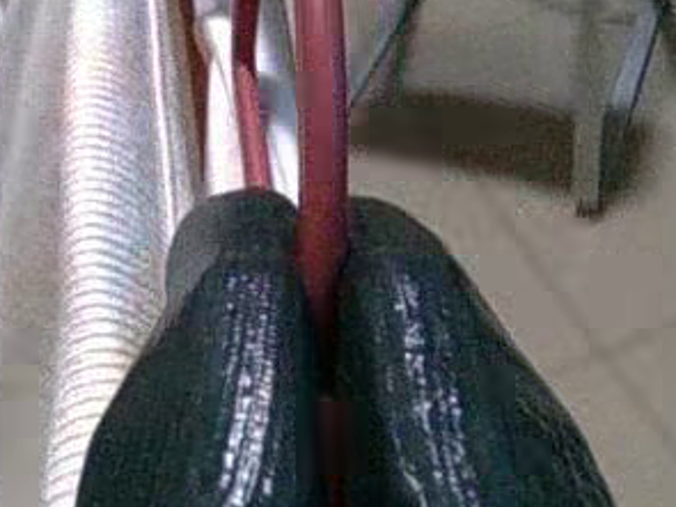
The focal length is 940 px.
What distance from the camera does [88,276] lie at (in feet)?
0.36

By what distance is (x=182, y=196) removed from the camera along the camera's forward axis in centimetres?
12.9

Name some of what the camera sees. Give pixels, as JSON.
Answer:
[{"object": "garment", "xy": [90, 97]}]

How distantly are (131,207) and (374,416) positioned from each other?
69 millimetres

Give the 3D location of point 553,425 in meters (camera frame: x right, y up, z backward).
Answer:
(0.014, -0.012, -0.067)

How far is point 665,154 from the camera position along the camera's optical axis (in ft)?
3.82

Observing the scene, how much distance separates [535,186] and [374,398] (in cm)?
110.5

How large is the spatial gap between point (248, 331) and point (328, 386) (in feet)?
0.04

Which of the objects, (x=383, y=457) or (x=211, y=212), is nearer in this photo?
(x=383, y=457)

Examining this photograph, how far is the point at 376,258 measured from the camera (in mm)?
77

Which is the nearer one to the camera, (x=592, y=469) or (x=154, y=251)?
(x=592, y=469)

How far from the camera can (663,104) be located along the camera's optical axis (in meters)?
1.23

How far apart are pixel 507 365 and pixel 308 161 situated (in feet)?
0.08

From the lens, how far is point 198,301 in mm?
73

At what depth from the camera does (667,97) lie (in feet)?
4.06

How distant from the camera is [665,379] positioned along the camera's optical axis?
967 mm

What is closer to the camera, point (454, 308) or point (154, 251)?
point (454, 308)

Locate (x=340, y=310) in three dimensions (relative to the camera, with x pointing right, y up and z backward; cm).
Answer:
(0.0, -0.5, -7.7)
